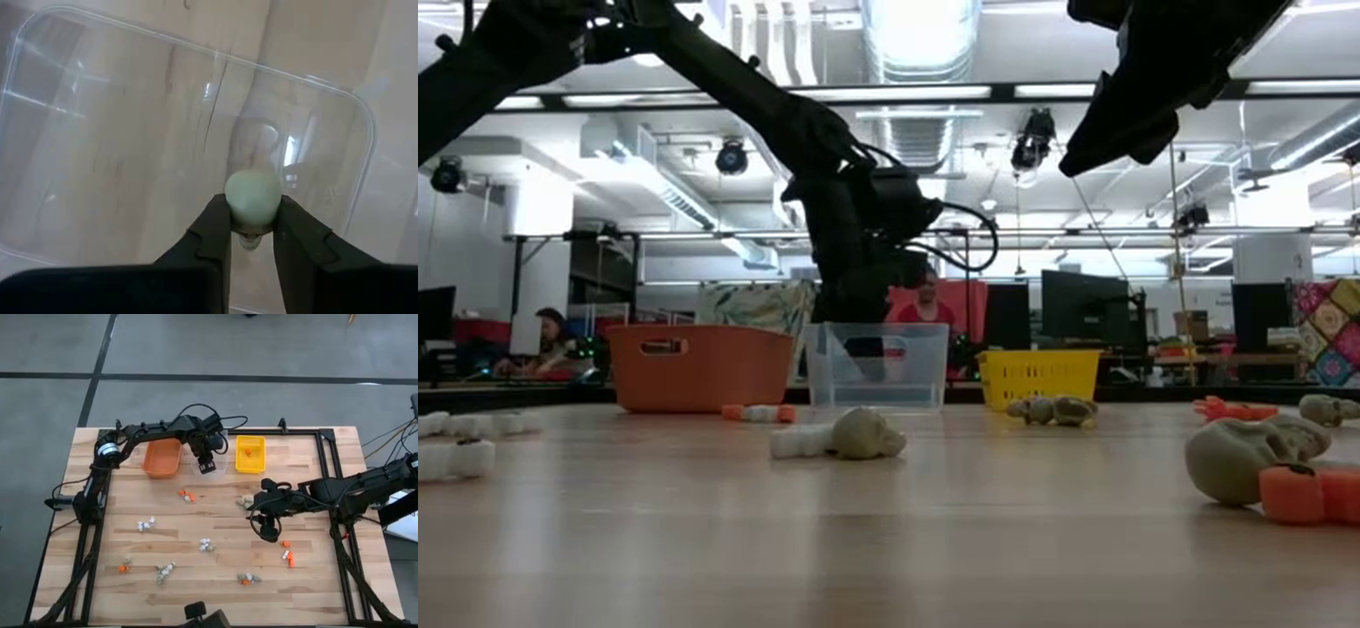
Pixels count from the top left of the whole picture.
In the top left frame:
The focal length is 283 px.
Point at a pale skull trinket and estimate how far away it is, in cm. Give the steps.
Location: (252, 195)
Edge pixels: (248, 169), (262, 237)
Size in the image = sqrt((262 - 248)**2 + (237 - 169)**2) = 69 px
True size ~ 2.4 cm
Distance from the camera = focal length * true size / size in the image = 283 * 2.4 / 69 = 9.8 cm
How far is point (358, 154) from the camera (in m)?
0.141
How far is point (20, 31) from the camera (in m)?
0.127
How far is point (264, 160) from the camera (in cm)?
13.8
